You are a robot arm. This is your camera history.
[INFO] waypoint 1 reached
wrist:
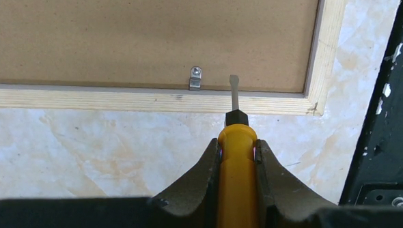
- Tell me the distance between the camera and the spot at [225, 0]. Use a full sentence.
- Relative to the camera, the spot at [225, 0] sits at a depth of 197 mm.
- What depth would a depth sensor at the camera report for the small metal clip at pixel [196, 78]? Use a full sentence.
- The camera depth at the small metal clip at pixel [196, 78] is 223 mm.
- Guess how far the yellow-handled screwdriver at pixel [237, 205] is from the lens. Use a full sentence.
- From the viewpoint of this photo, the yellow-handled screwdriver at pixel [237, 205] is 99 mm away.
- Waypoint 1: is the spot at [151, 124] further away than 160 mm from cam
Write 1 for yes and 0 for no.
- 1
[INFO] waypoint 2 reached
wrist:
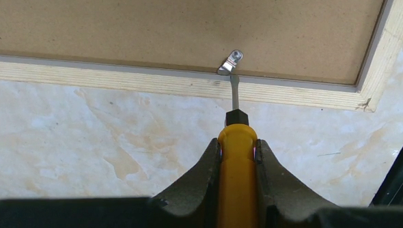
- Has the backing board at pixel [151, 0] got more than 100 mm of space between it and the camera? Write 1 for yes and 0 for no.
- 1
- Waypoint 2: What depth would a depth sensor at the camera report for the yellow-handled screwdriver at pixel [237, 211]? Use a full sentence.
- Looking through the camera, the yellow-handled screwdriver at pixel [237, 211] is about 97 mm away.
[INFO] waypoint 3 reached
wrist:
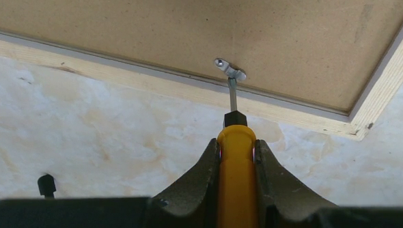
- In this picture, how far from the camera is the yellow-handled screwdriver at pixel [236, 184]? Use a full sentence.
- The yellow-handled screwdriver at pixel [236, 184] lies at roughly 107 mm from the camera.
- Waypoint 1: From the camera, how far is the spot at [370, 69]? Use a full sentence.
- The camera sees the spot at [370, 69] at a depth of 224 mm.
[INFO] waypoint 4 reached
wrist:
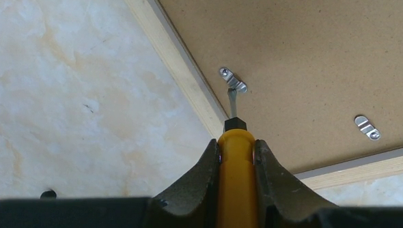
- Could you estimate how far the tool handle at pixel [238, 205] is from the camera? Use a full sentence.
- The tool handle at pixel [238, 205] appears at a camera distance of 101 mm.
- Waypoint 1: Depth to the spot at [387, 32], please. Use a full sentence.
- The estimated depth of the spot at [387, 32] from the camera is 211 mm.
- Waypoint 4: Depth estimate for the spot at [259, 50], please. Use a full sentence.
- In camera coordinates, the spot at [259, 50] has a depth of 183 mm.
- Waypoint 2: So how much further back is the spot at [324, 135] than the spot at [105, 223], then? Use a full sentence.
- Subtracting the depth of the spot at [105, 223] from that of the spot at [324, 135] gives 199 mm.
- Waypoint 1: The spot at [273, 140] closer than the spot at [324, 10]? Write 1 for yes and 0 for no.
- 0
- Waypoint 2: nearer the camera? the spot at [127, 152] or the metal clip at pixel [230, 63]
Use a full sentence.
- Comparing the spot at [127, 152] and the metal clip at pixel [230, 63], the smaller distance from the camera belongs to the metal clip at pixel [230, 63].
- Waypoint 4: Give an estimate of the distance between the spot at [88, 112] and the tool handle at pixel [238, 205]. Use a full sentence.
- Between the spot at [88, 112] and the tool handle at pixel [238, 205], the distance is 211 mm.
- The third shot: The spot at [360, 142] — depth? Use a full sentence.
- The camera depth at the spot at [360, 142] is 223 mm.
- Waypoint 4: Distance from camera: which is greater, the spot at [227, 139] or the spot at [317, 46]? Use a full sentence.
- Between the spot at [227, 139] and the spot at [317, 46], the greater distance from the camera belongs to the spot at [317, 46].
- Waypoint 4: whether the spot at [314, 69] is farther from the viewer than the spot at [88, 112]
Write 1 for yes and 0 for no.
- 0
